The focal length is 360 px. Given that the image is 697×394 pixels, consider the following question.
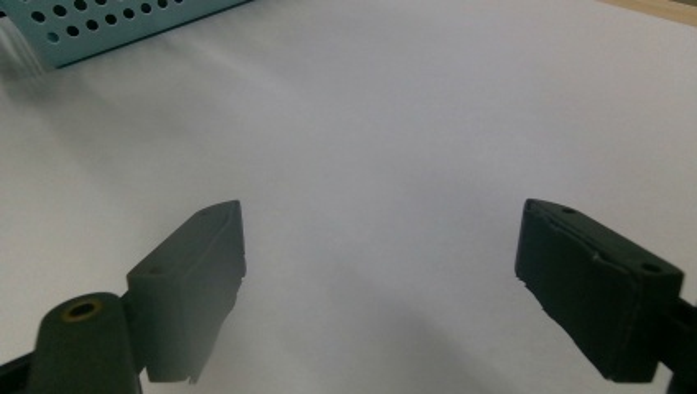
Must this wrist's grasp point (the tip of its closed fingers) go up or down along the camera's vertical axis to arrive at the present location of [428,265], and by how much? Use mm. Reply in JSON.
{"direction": "down", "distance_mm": 24}

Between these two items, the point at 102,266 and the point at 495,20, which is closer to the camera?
the point at 102,266

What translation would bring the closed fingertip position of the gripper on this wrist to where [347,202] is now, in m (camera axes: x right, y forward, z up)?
(-0.009, 0.073, 0.003)

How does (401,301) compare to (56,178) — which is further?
(56,178)

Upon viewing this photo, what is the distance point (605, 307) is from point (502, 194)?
0.388ft

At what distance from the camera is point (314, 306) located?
15.1cm

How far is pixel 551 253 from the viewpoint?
0.083 metres

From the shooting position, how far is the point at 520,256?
9.5 centimetres

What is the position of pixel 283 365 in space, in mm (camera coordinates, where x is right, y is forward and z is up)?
(-25, 136, -65)

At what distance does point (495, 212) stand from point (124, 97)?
265 millimetres

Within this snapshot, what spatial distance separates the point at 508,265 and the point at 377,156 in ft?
0.295

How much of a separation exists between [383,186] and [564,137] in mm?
111

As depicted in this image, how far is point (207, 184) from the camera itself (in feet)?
0.654

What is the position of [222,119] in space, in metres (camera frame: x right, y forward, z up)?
(-0.083, 0.238, 0.052)

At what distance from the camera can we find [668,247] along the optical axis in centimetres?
15.7

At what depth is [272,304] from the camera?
0.152m

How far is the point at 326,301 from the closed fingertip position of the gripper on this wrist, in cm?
5.7

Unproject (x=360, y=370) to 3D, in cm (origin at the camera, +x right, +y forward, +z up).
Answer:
(0.5, 13.3, -6.5)

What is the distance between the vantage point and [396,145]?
0.211 metres

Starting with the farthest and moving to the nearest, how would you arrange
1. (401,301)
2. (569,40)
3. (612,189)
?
(569,40), (612,189), (401,301)

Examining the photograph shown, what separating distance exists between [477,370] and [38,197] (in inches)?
9.51

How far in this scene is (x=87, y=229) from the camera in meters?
0.184

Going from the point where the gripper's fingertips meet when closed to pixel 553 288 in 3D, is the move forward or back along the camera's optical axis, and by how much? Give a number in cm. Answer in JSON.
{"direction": "back", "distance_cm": 2.9}

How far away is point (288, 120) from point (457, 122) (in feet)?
0.351

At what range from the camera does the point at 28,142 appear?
234 mm

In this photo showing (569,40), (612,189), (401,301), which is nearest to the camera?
(401,301)
